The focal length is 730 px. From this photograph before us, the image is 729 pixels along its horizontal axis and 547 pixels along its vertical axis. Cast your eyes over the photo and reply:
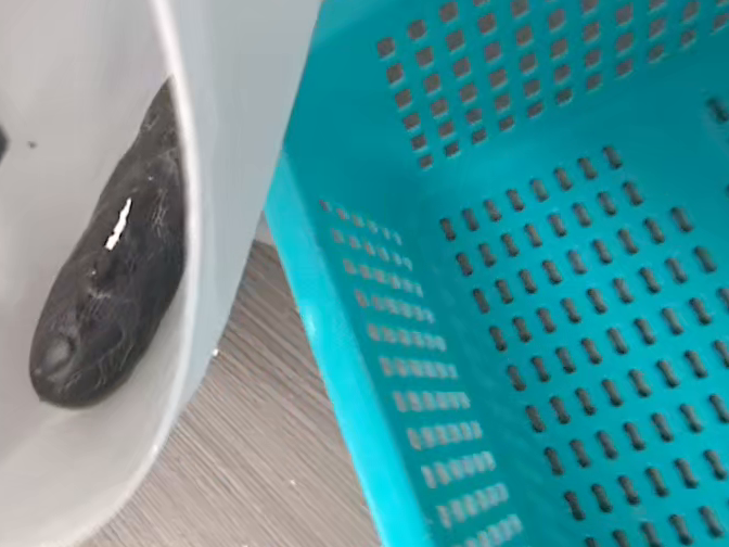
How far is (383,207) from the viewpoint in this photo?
0.981ft

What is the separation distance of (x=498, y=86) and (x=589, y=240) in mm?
68

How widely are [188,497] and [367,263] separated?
0.144m

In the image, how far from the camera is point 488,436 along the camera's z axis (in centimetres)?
29.8

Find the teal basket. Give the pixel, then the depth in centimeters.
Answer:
[489,75], 28.6 centimeters

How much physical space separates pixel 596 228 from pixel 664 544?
10.6cm

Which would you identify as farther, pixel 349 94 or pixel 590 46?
pixel 590 46

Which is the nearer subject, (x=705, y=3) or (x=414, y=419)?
(x=414, y=419)

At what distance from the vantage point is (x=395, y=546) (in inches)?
8.06

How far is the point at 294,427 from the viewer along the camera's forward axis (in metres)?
0.325

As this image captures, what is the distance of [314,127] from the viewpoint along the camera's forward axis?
0.252 meters

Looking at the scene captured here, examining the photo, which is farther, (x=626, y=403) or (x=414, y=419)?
(x=626, y=403)

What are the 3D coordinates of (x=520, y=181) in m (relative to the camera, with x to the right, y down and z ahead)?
(0.056, -0.035, 0.324)

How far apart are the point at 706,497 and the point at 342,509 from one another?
0.124 m

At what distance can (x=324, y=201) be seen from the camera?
24.7 cm

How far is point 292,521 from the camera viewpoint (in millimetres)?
317

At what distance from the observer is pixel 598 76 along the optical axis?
0.307m

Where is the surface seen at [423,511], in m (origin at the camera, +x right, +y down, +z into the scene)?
(0.013, 0.059, 0.208)
